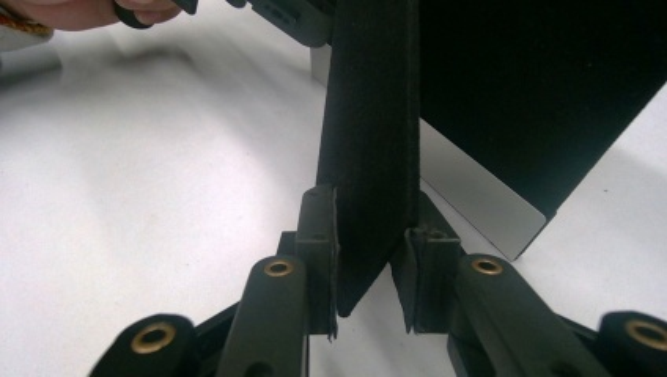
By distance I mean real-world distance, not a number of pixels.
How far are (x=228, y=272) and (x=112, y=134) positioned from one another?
121mm

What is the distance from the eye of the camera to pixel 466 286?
0.215 feet

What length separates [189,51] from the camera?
0.804 feet

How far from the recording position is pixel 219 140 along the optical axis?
0.19 metres

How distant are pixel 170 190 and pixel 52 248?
0.178 feet

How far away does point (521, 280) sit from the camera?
65mm

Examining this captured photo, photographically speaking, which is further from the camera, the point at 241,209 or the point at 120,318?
the point at 241,209

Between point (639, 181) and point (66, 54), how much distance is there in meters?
0.36

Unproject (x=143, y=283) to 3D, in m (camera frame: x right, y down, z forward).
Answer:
(-0.077, 0.039, 0.138)

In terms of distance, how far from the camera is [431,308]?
0.250 feet

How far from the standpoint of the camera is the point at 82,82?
0.23m

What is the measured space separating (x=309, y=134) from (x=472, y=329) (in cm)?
13.7

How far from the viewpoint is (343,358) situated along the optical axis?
0.12 metres

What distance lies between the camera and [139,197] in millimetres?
166

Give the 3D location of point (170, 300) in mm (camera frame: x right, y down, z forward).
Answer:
(-63, 44, 133)

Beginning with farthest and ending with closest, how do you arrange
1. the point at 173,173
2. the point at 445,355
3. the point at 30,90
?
the point at 30,90 → the point at 173,173 → the point at 445,355

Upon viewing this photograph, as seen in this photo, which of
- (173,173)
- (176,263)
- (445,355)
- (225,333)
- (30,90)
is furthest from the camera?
(30,90)

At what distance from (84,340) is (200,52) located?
19.2 centimetres

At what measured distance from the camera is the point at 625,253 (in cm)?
13.2

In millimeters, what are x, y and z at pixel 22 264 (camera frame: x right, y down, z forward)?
(-134, 33, 147)

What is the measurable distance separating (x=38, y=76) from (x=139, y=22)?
0.08 meters

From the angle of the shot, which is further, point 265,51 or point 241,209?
point 265,51

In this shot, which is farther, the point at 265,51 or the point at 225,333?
the point at 265,51
